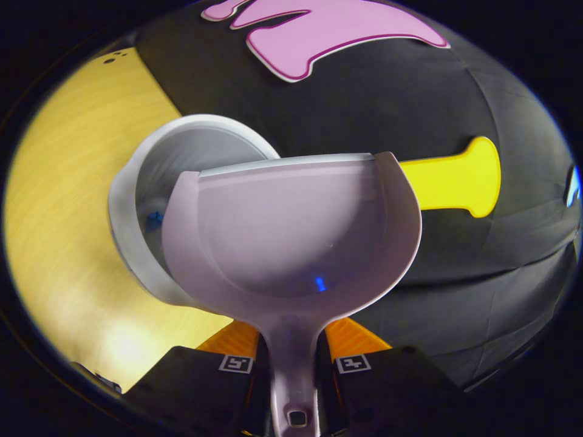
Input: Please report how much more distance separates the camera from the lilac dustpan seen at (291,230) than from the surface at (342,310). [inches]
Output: It's 2.0 in deeper.
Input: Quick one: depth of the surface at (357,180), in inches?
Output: That's 6.3 in.
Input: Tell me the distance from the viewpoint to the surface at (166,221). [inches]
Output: Roughly 5.0 in.
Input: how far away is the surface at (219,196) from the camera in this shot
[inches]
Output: It's about 6.5 in away.
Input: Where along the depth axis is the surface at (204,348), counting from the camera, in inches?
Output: It's roughly 2.9 in from the lens.
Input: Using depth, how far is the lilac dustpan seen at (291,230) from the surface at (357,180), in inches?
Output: I get 3.0 in.
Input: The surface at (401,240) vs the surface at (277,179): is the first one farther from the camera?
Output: no
